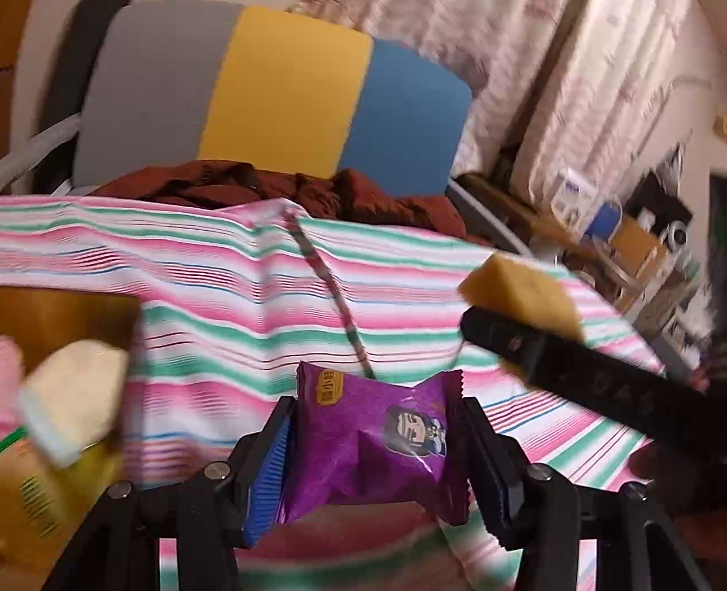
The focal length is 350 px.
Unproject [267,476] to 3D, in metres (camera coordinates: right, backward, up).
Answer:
(-0.025, -0.077, -0.046)

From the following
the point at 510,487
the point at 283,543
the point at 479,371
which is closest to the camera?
the point at 510,487

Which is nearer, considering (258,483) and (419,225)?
(258,483)

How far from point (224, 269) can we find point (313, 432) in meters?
0.252

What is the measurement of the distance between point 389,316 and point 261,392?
160 mm

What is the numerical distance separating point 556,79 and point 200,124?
3.872ft

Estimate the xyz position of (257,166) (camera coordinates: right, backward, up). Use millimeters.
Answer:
(-281, -842, 340)

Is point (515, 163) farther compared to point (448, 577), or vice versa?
point (515, 163)

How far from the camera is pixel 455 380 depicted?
11.5cm

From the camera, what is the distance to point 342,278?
14.44 inches

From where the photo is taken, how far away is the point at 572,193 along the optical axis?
1.026 m

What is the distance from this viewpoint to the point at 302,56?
0.740 meters

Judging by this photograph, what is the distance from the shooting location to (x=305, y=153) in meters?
0.866

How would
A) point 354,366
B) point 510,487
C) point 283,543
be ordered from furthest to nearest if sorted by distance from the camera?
1. point 354,366
2. point 283,543
3. point 510,487

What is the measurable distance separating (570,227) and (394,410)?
1.280 metres

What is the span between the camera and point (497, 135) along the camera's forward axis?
1188mm

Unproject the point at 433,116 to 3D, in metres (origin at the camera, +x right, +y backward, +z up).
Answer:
(0.210, -0.949, 0.552)

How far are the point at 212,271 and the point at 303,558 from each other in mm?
250

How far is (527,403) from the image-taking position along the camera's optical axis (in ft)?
1.024

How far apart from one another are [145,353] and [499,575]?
0.904 feet

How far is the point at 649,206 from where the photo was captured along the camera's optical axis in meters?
1.731

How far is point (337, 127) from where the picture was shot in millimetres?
862

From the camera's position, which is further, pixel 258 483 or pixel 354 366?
pixel 354 366
